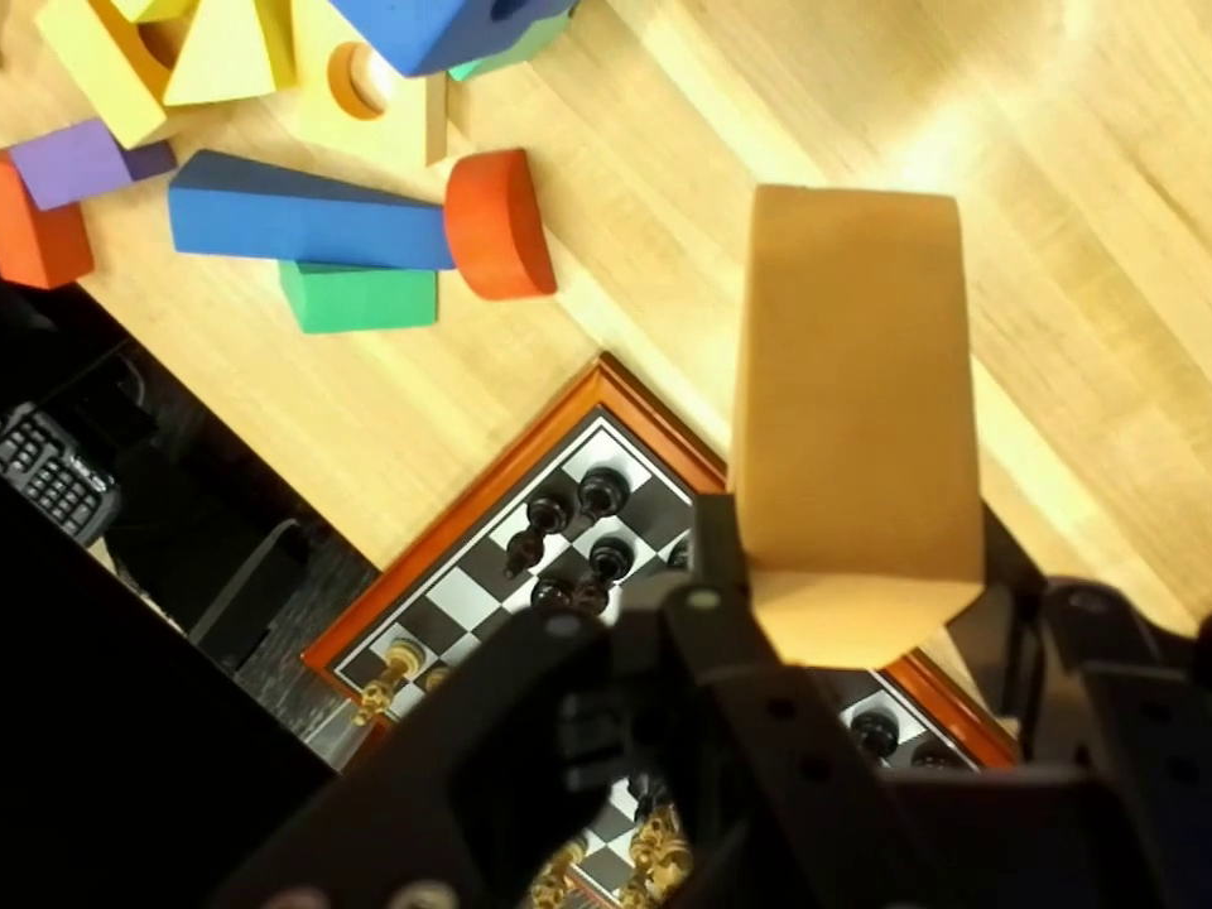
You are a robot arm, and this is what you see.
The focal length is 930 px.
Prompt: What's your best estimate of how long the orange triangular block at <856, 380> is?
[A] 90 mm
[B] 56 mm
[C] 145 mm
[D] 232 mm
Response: [A]

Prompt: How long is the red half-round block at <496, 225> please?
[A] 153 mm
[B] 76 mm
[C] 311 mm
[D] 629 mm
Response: [B]

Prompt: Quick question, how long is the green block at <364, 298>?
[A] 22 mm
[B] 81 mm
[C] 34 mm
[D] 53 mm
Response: [B]

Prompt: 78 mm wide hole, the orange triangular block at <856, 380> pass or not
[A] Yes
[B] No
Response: [A]

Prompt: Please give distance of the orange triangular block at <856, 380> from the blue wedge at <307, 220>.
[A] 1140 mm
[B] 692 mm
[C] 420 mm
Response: [C]

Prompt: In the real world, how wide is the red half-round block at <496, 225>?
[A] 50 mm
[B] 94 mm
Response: [A]

